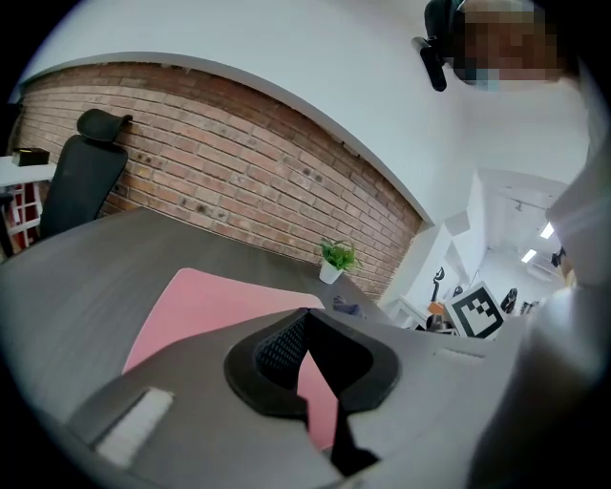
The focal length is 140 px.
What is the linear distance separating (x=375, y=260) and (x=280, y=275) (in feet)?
2.628

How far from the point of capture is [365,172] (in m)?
0.772

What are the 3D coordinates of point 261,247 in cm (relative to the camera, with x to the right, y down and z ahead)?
(-23.2, 4.0, 70.8)

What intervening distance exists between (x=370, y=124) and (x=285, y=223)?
649 millimetres

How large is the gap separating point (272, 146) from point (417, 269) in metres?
1.367

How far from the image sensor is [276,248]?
2.418ft

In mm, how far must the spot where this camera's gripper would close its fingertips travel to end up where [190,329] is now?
249

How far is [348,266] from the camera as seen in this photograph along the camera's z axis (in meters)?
0.644

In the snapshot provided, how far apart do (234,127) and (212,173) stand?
0.225 m

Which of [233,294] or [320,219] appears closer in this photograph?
[233,294]

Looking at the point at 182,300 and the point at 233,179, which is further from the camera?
the point at 233,179

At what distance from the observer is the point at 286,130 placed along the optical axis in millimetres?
569

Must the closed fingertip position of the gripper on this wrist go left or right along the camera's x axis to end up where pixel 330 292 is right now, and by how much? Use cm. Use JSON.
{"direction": "right", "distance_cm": 9.5}

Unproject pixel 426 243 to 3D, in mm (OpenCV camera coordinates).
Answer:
(1035, 27, 1033)

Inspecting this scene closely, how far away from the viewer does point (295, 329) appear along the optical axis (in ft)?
0.280

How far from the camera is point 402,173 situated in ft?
2.281

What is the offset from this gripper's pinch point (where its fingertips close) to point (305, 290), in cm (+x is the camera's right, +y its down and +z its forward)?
(-1.5, 13.7, 40.7)

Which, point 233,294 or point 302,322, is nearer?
point 302,322

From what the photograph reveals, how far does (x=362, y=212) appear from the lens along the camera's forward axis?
2.795 feet

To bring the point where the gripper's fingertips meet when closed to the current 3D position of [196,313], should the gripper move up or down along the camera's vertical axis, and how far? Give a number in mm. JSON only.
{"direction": "down", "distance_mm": 92}

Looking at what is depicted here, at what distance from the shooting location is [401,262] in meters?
1.175

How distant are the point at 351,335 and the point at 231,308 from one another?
310 mm

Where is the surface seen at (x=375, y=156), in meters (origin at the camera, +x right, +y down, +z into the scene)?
(0.343, -0.418, 0.615)

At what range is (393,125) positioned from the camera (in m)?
0.585

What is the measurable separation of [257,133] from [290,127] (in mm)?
158

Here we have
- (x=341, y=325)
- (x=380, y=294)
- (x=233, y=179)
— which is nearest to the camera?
(x=341, y=325)

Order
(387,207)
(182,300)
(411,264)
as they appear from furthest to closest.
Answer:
(411,264) → (387,207) → (182,300)
